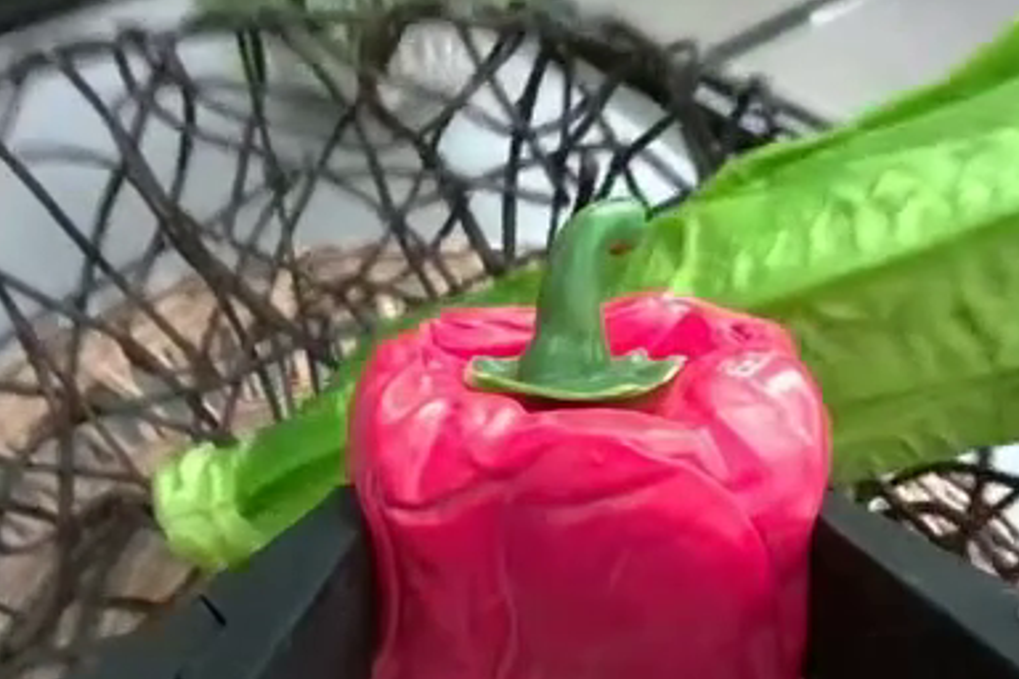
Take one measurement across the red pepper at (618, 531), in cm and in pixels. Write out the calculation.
True span ≈ 4.5 cm
Endpoints: (372, 531), (808, 531)
Span in pixels = 808 − 372 = 436 px
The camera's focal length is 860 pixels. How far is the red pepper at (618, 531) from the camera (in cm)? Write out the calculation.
Distance = focal length × true span / span in pixels = 860 × 4.5 / 436 = 8.9 cm
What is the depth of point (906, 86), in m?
1.943
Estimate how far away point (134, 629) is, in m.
0.222
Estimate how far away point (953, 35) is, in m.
2.085
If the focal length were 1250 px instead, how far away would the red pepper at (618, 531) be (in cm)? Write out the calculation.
Distance = focal length × true span / span in pixels = 1250 × 4.5 / 436 = 12.9 cm
